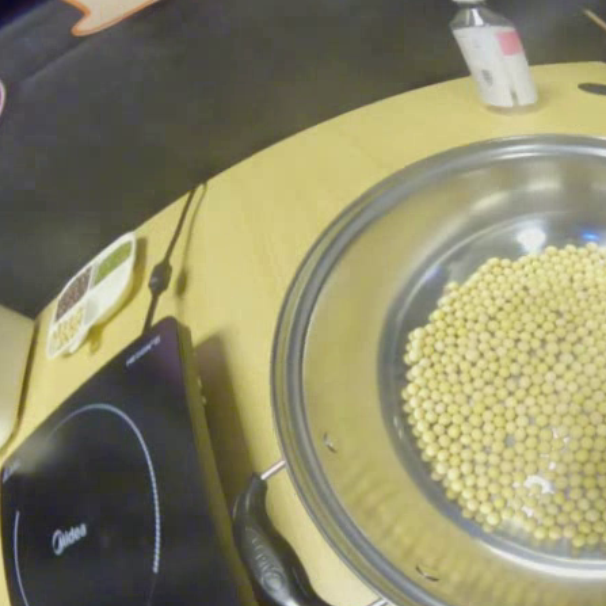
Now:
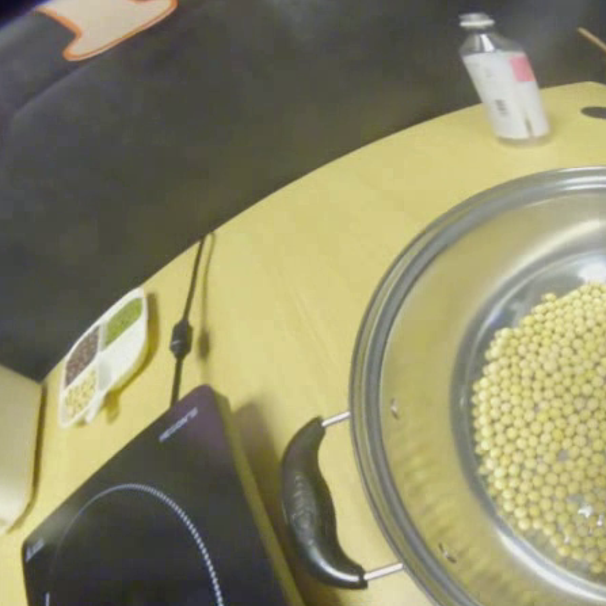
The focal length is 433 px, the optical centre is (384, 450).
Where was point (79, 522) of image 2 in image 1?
[50, 443]
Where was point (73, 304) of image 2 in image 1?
[71, 246]
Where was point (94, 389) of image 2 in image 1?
[80, 323]
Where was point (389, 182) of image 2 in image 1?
[374, 141]
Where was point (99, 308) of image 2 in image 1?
[94, 250]
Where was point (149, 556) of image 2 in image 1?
[106, 470]
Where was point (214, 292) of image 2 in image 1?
[197, 237]
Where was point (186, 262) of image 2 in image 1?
[176, 209]
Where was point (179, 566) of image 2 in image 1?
[129, 477]
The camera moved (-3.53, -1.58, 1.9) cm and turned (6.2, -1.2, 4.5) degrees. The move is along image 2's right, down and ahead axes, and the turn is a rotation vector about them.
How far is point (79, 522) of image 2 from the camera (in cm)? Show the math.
Same point in image 1: (50, 443)
Lens distortion: too large to triangulate
Depth by eye: about 25.3 cm
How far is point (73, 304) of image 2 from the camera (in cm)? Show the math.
Same point in image 1: (71, 246)
Lens distortion: too large to triangulate
Depth by eye: about 42.2 cm
